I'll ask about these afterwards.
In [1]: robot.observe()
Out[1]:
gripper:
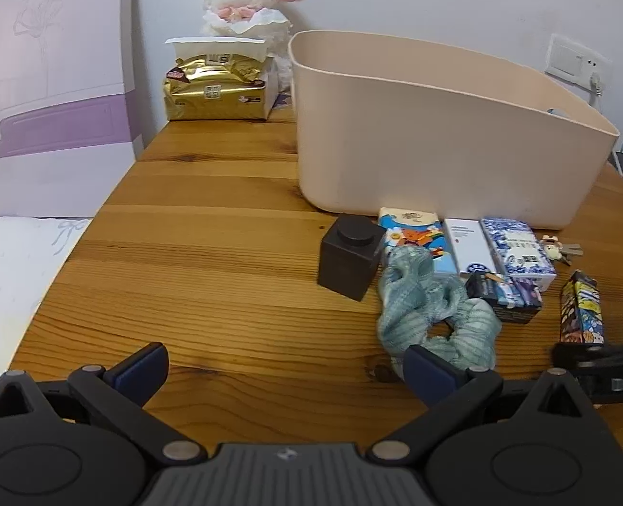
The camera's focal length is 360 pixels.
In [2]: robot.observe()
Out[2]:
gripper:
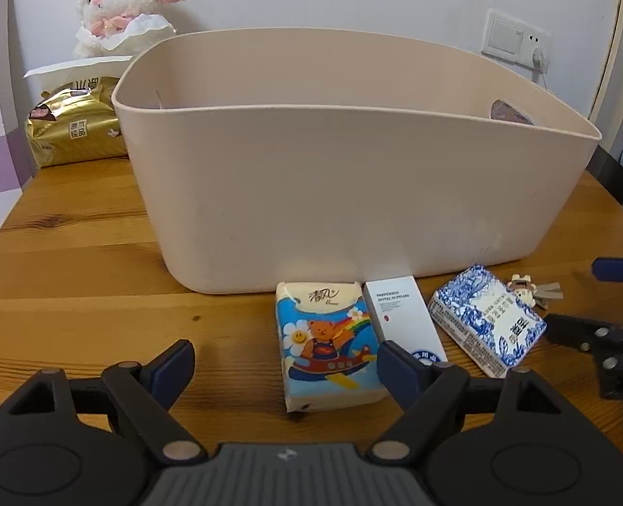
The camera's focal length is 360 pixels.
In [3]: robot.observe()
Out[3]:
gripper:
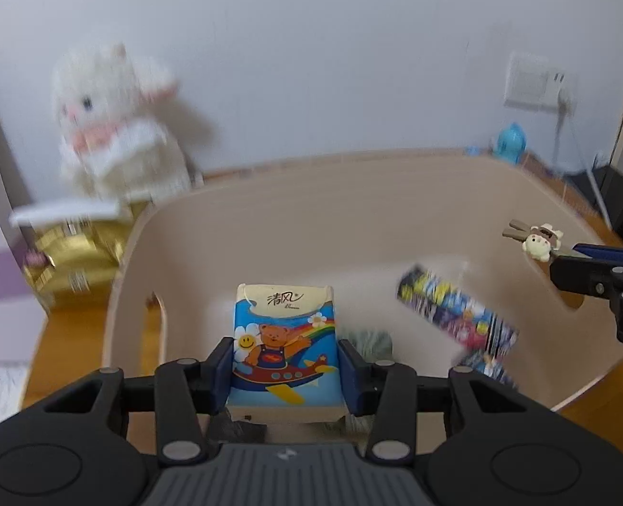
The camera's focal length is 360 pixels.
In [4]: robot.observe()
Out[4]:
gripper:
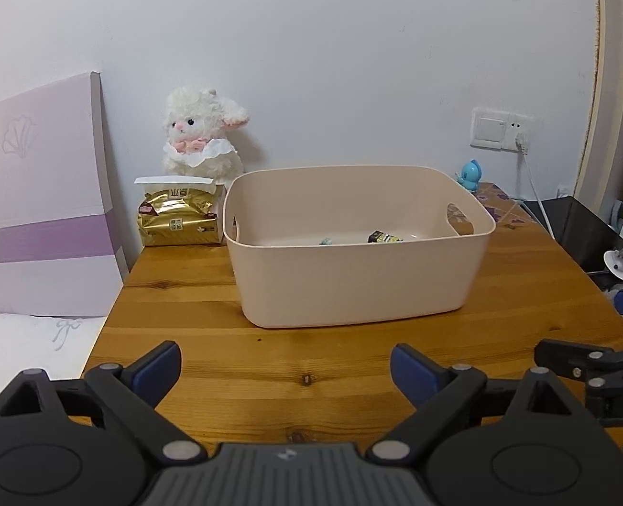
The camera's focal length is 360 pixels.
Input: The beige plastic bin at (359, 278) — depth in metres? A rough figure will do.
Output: The depth is 0.35m.
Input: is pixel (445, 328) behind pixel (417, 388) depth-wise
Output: yes
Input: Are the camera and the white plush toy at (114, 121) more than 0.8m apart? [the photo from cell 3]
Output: no
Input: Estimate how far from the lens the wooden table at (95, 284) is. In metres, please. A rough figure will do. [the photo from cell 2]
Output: That's 0.20m.
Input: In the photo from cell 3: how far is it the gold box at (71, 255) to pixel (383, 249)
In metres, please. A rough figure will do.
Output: They're about 0.30m apart.
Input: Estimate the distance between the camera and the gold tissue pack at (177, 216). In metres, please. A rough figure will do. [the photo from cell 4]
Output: 0.53m from the camera.
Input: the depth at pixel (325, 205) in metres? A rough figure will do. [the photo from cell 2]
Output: Roughly 0.15m.
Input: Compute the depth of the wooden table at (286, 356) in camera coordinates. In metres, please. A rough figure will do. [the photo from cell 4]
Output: Roughly 0.37m from the viewpoint.
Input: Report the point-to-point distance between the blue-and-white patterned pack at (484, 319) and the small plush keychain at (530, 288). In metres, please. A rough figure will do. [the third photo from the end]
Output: Somewhere around 0.06m.
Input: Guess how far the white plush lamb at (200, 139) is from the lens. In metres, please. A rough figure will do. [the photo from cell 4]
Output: Close to 0.58m.
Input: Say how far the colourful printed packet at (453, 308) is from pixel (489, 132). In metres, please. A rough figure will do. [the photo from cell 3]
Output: I get 0.40m.
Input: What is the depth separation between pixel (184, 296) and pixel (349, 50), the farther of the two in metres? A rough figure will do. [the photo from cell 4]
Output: Approximately 0.17m.
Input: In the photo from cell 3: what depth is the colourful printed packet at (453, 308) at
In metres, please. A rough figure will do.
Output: About 0.28m.
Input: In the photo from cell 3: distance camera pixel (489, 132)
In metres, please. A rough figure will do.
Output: Approximately 0.53m.
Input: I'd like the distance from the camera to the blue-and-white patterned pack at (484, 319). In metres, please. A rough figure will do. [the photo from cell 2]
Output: Maybe 0.18m.
